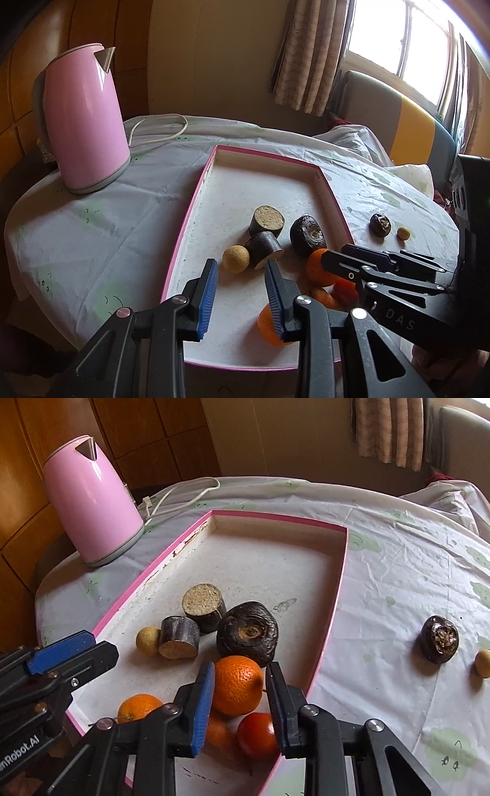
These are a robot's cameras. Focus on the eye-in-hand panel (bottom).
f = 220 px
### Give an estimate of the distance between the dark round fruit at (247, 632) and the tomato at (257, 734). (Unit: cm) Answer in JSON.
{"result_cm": 7.2}

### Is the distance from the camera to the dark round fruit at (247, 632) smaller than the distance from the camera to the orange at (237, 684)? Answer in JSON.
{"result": false}

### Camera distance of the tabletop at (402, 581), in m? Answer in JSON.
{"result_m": 0.199}

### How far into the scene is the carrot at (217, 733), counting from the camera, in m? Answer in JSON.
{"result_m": 0.121}

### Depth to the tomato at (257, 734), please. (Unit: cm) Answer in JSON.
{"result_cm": 10.8}

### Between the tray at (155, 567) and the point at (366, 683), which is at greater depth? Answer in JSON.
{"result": "tray at (155, 567)"}

